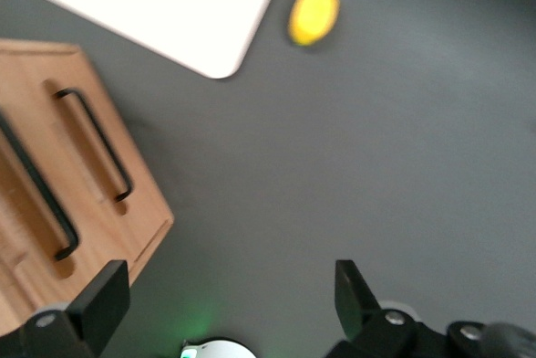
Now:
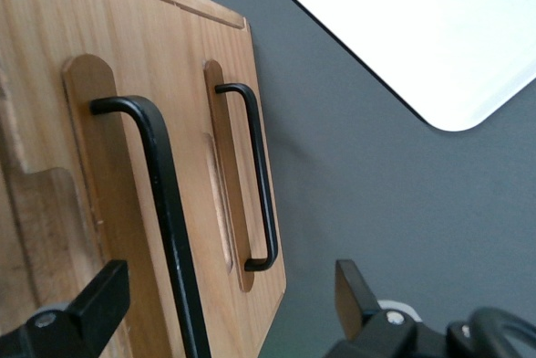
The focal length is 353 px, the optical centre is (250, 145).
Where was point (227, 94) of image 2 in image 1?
[66, 96]
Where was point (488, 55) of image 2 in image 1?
[228, 27]
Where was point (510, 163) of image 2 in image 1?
[265, 87]
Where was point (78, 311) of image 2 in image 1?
on the gripper
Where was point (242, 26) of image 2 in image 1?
[74, 50]
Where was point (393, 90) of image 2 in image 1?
[185, 64]
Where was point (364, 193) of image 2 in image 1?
[195, 135]
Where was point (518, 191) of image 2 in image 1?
[276, 102]
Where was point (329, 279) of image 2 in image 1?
[198, 202]
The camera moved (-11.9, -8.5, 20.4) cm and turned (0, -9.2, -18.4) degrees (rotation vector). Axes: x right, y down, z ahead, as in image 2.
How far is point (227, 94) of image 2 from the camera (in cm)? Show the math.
Same point in image 1: (66, 96)
Lens distortion: small
Corrected for the turn = (66, 96) rotated by (0, 9.2, 18.4) degrees = (155, 56)
Parallax in x = 155 - 227 = -72 px
Pixels from centre = 155 - 250 = -95 px
Depth = (focal length * move right - pixels from centre * move ahead) / parallax = (353 * (-11.9) - (-95) * 20.4) / (-72) = (-4200.7 - (-1938)) / (-72) = -2262.7 / (-72) = 31.4 cm
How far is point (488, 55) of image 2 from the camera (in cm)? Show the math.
Same point in image 1: (228, 27)
Lens distortion: small
Corrected for the turn = (228, 27) rotated by (0, 9.2, 18.4) degrees = (323, 34)
Parallax in x = 323 - 488 = -165 px
Pixels from centre = 323 - 250 = 73 px
Depth = (focal length * move right - pixels from centre * move ahead) / parallax = (353 * (-11.9) - 73 * 20.4) / (-165) = (-4200.7 - 1489.2) / (-165) = -5689.9 / (-165) = 34.5 cm
